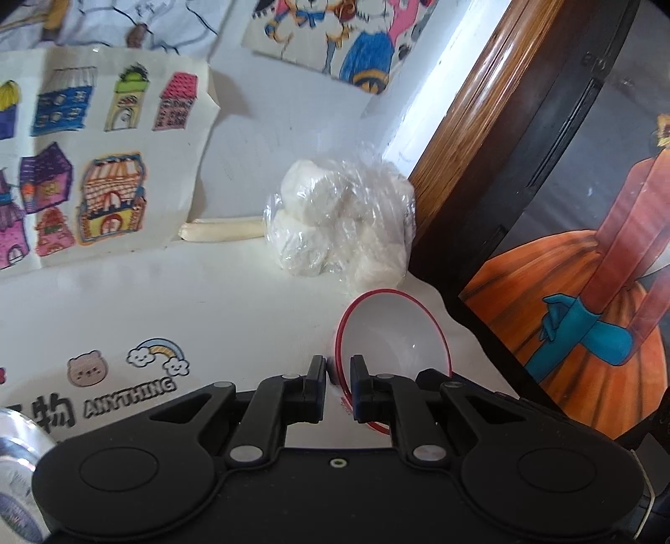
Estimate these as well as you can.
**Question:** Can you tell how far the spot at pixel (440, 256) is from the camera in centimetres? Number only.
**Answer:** 72.4

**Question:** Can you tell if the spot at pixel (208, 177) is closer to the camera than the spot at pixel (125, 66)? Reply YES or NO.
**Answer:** NO.

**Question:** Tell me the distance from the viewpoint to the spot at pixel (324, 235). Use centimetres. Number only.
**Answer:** 37.6

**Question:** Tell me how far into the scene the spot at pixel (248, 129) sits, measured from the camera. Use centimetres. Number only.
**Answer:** 32.1

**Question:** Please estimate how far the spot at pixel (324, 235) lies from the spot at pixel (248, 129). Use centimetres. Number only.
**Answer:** 15.9

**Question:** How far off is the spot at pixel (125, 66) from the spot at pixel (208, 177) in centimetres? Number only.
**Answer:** 17.6

